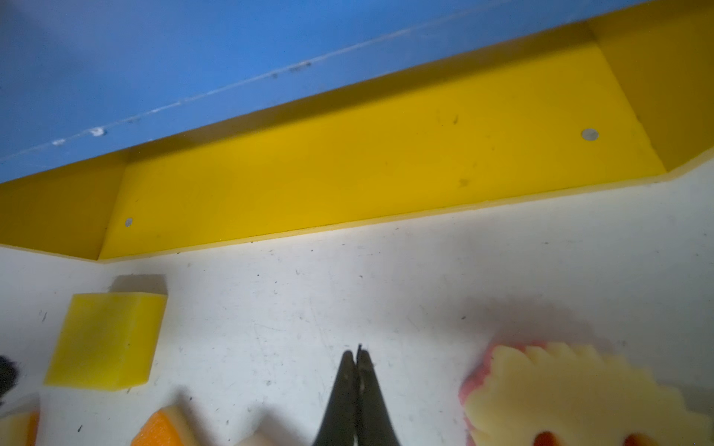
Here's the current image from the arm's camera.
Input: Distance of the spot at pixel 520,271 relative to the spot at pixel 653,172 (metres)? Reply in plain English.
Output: distance from the spot at pixel 653,172 to the spot at pixel 520,271 is roughly 0.099 meters
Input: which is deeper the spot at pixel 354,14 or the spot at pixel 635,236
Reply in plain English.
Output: Ranking the spot at pixel 354,14 and the spot at pixel 635,236 by depth, the farther comes out as the spot at pixel 635,236.
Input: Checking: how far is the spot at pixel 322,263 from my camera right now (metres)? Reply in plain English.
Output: The camera sees the spot at pixel 322,263 at a depth of 0.211 meters.
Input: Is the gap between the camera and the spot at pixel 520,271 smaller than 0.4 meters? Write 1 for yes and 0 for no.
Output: 1
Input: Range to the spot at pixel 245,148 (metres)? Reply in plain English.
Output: The distance between the camera and the spot at pixel 245,148 comes out to 0.259 meters.
